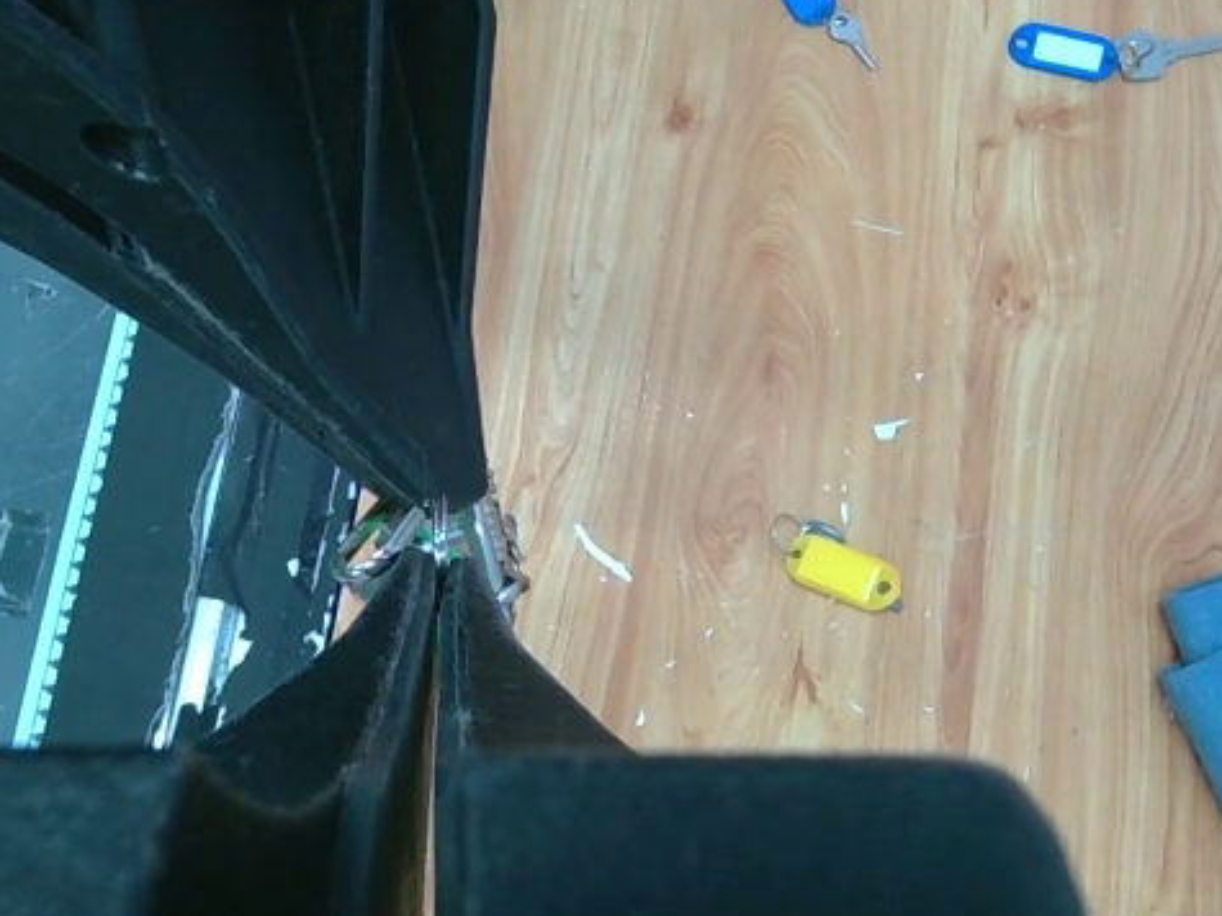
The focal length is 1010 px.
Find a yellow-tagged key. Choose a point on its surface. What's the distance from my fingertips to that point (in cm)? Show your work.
Where the fingertips would meet: pixel (440, 583), depth ≈ 14.9 cm
Yellow-tagged key: pixel (827, 562), depth ≈ 42.5 cm
Ahead = object depth − fingertip depth = 42.5 − 14.9 = 27.6 cm
Right of the fingertips ≈ 15.2 cm
Down from the fingertips ≈ 2.8 cm
Straight-line distance = √(ahead² + right² + down²) = √(27.6² + 15.2² + 2.8²) = 31.6 cm
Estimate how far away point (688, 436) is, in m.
0.446
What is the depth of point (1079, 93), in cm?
46.2
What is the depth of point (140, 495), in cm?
45.6
